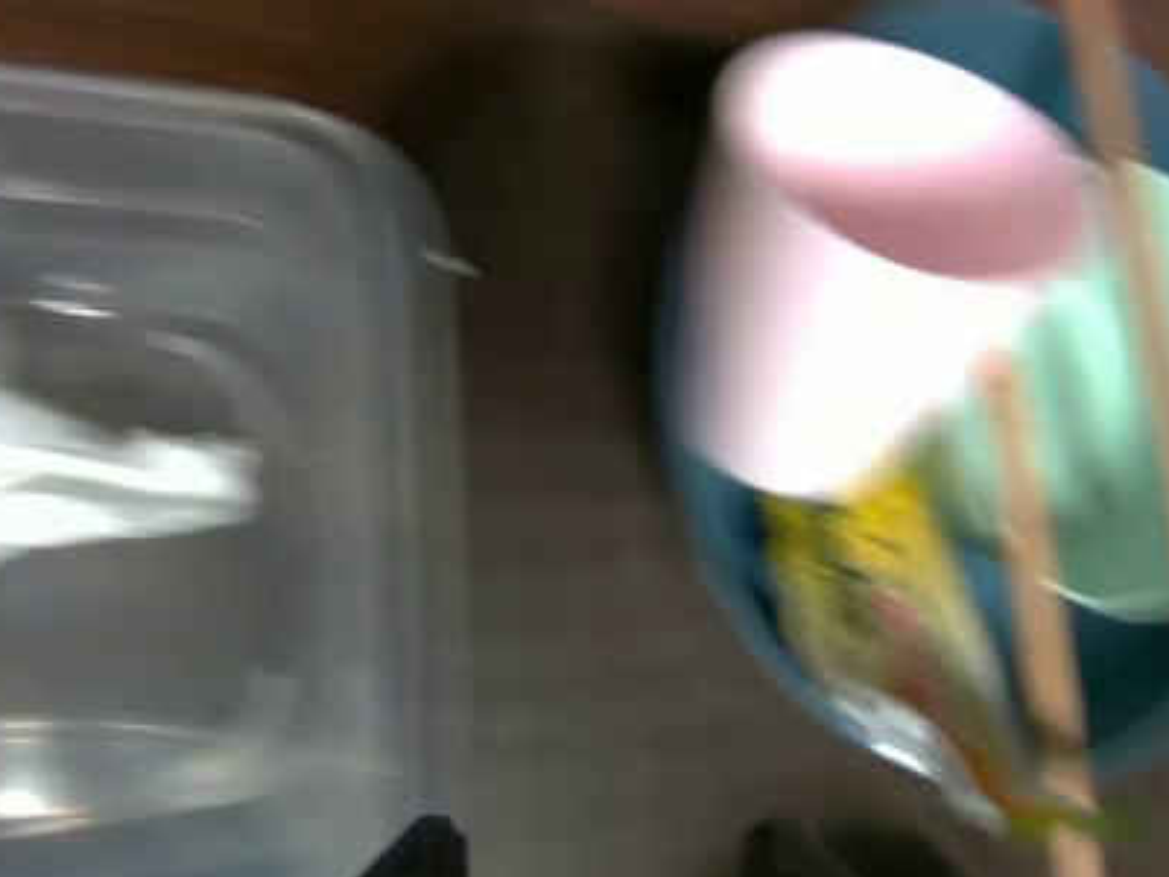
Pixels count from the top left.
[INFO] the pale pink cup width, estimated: 69 mm
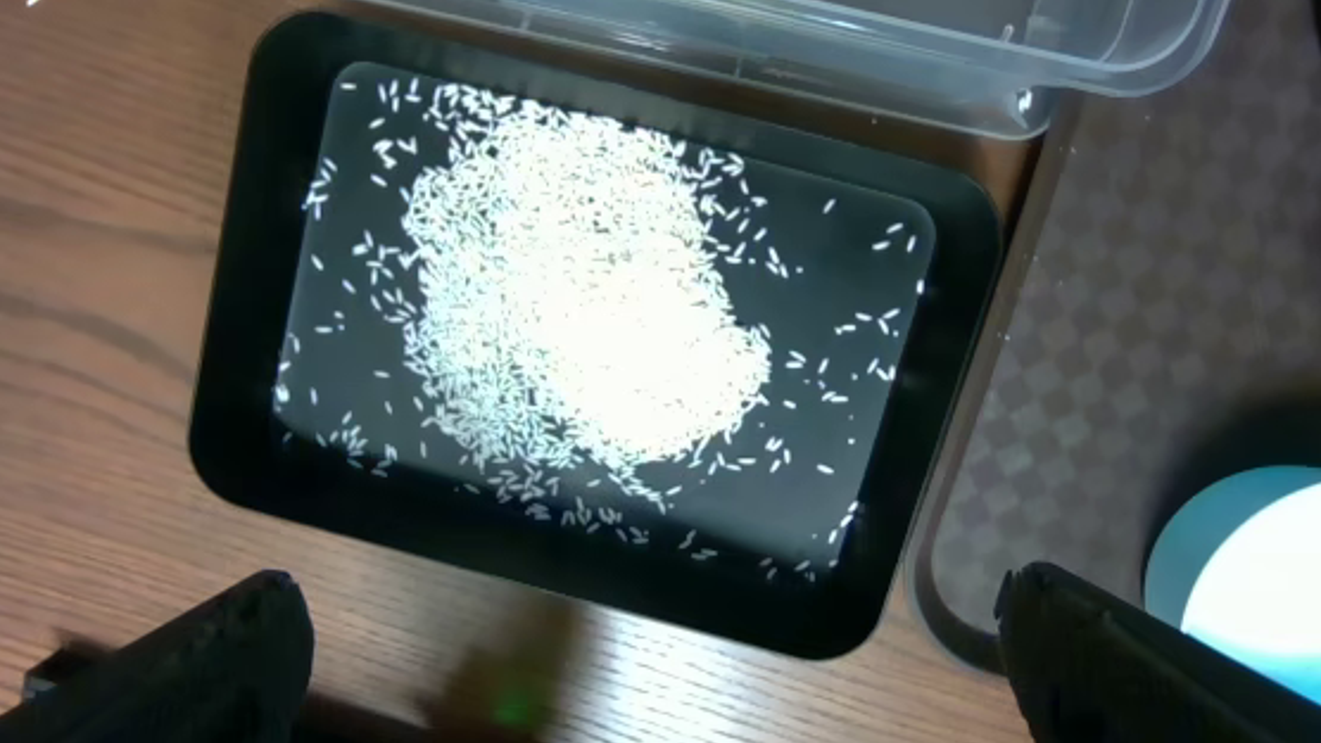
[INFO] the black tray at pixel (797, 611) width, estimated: 199 mm
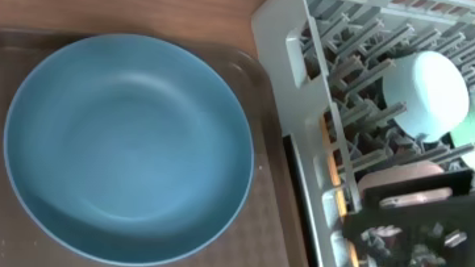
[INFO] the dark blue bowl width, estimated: 200 mm
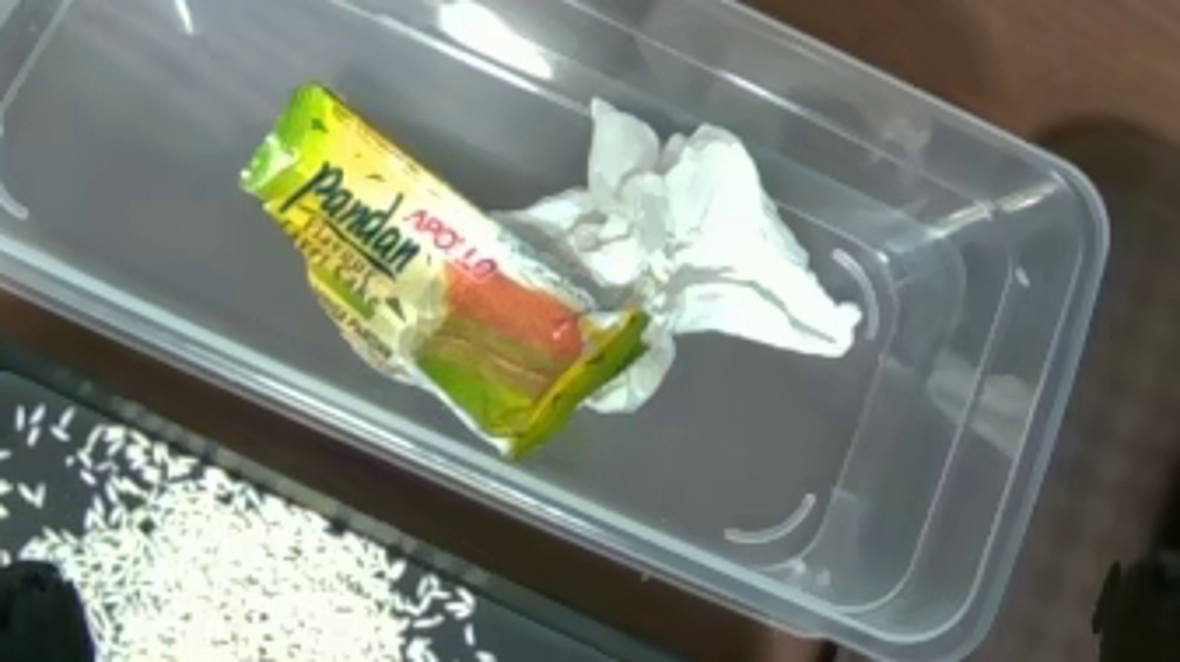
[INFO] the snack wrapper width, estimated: 56 mm
